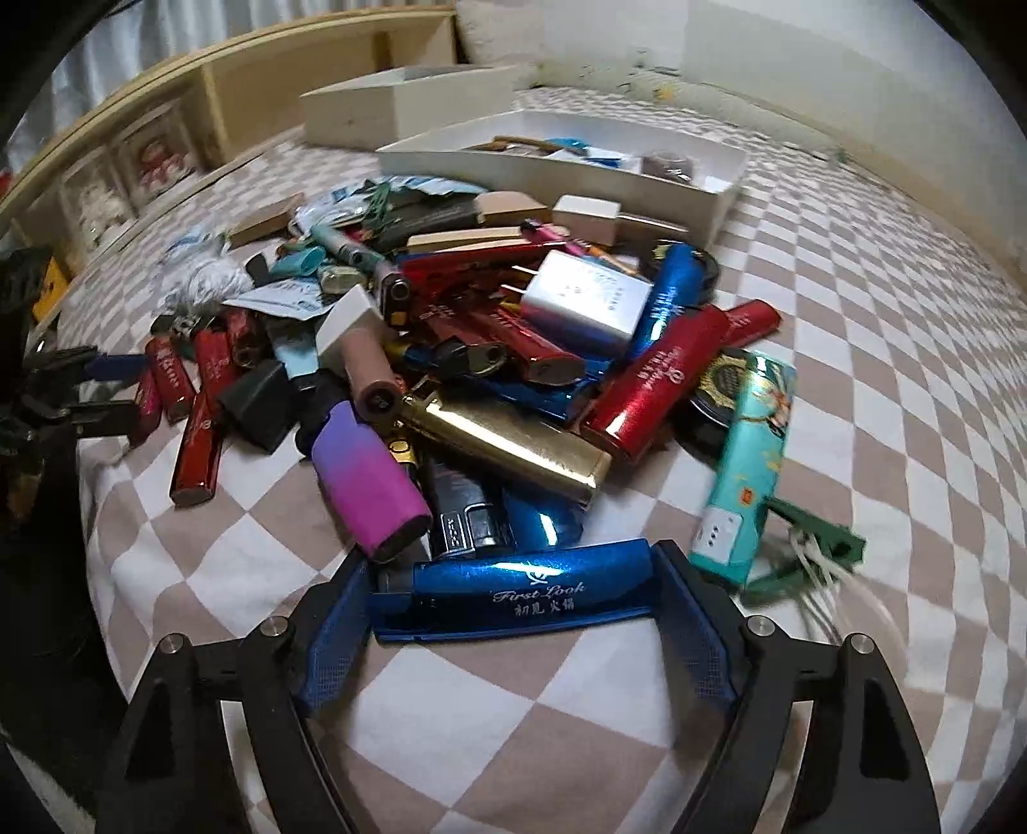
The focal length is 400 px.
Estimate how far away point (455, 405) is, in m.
0.129
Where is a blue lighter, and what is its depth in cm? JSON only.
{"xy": [514, 597], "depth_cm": 9.8}
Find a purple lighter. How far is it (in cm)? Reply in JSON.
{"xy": [373, 482], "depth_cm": 10.5}
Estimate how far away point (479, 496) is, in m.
0.121
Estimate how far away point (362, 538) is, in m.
0.097
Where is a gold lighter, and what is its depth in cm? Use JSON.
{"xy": [508, 450], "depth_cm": 12.0}
